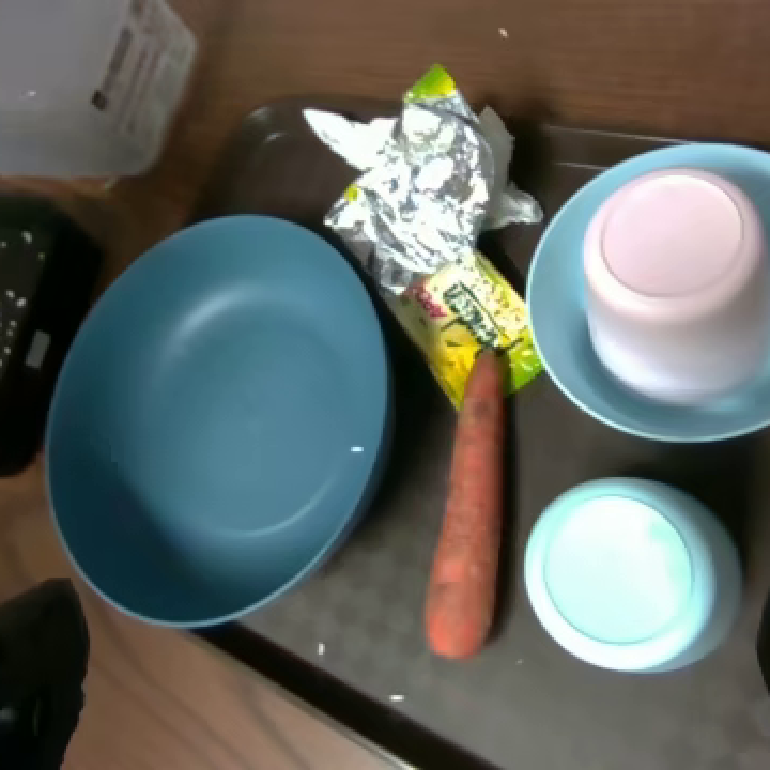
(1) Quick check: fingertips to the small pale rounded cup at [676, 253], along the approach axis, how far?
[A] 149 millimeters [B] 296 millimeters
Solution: [A] 149 millimeters
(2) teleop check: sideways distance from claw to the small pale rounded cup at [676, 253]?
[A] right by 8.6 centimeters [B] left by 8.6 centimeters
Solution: [A] right by 8.6 centimeters
